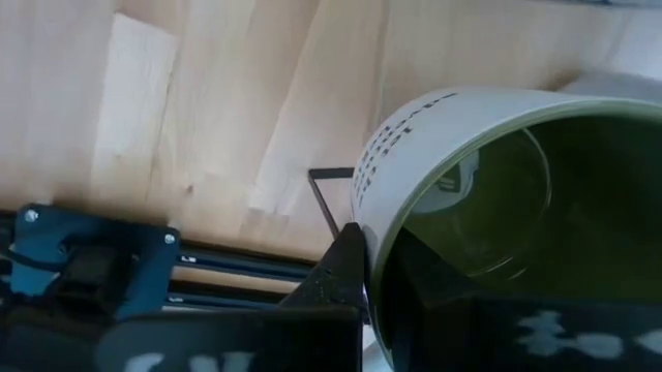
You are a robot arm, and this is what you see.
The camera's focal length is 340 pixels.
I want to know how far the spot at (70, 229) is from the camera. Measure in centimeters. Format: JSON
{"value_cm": 28.4}
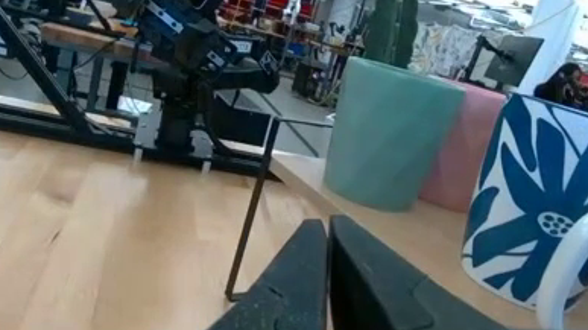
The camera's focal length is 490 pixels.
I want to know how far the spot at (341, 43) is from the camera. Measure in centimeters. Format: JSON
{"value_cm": 516.5}
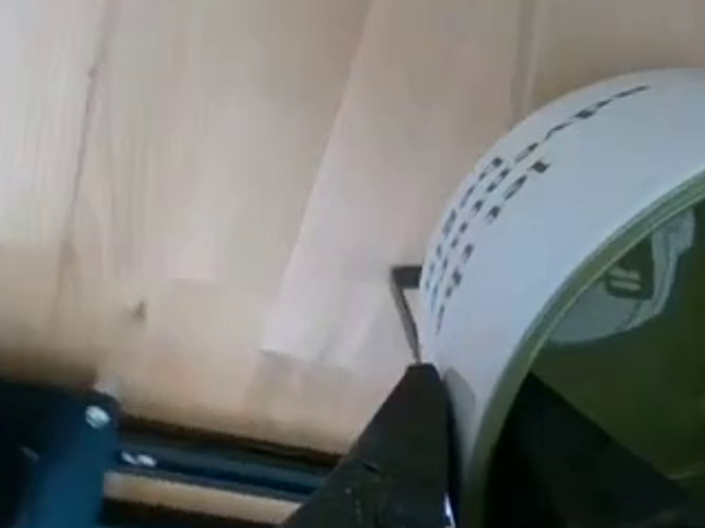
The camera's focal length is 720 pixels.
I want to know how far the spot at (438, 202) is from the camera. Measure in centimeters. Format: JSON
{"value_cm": 31.9}
